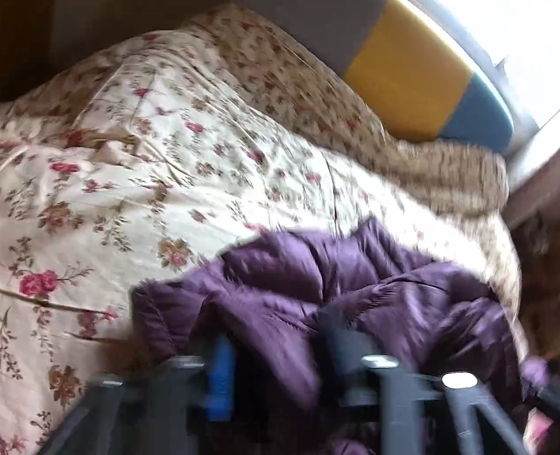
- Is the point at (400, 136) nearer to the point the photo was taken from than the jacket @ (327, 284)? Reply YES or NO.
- NO.
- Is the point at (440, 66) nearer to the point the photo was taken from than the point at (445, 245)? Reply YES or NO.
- NO.
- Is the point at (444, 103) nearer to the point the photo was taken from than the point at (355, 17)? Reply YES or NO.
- NO.
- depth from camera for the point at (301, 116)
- About 28.4in.
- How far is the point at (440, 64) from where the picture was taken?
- About 24.8in.
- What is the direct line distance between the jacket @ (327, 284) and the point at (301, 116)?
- About 25.4in.
